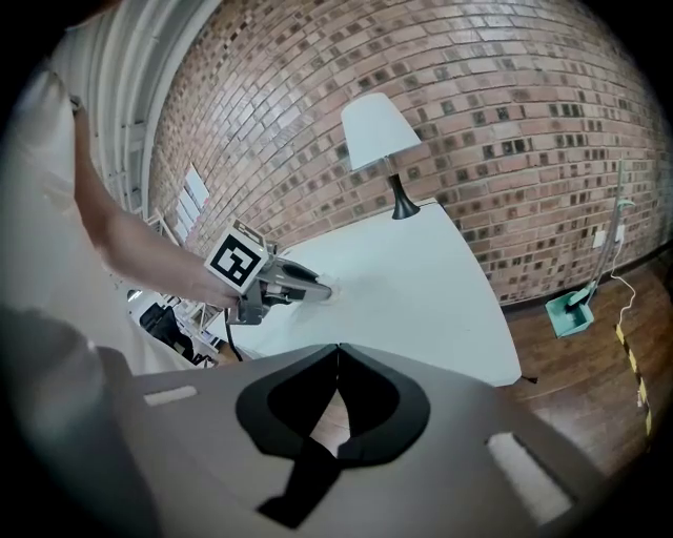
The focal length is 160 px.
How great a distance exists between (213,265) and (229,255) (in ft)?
0.086

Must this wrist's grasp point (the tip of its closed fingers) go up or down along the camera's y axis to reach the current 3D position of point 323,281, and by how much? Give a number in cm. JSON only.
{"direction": "up", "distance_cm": 2.9}

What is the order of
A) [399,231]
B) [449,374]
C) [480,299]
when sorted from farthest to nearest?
[399,231] > [480,299] > [449,374]

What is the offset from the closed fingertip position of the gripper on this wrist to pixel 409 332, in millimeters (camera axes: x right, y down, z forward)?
(94, 26, 69)

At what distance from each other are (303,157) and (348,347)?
2.406 ft

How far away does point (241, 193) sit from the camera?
80.6 centimetres

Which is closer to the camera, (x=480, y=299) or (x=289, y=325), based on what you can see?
(x=480, y=299)

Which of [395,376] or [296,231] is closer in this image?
[395,376]

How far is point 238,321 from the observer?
0.771 feet

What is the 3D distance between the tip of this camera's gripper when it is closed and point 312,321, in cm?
18.5

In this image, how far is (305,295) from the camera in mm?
244

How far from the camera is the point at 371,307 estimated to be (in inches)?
9.55

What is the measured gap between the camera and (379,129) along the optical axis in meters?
0.310

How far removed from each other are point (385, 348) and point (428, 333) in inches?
2.11

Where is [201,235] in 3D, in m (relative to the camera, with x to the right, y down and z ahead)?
(-1.332, -0.310, 1.247)

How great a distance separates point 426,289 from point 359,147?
39.8cm

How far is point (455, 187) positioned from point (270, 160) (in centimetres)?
79.7

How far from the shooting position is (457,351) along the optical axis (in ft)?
0.417

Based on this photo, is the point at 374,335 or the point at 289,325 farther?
the point at 289,325

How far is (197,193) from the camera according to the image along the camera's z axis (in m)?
0.927

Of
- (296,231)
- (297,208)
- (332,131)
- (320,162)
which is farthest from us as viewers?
(296,231)

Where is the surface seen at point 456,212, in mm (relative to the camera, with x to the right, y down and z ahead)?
(460, -213, 514)

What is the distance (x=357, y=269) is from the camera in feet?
1.176

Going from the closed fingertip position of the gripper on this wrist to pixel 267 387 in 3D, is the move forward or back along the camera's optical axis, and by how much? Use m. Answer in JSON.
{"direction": "back", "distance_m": 0.054}

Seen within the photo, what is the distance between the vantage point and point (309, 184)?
656 millimetres

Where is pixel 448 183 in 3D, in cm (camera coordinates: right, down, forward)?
(39.9, -30.7, 46.8)

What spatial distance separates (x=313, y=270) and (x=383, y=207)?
391mm
